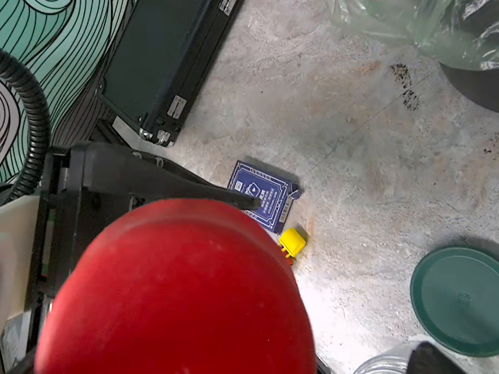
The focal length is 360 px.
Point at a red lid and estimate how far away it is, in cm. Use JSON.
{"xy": [174, 341], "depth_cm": 7.6}
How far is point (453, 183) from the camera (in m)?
0.332
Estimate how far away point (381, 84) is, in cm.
39.4
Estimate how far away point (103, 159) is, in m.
0.163
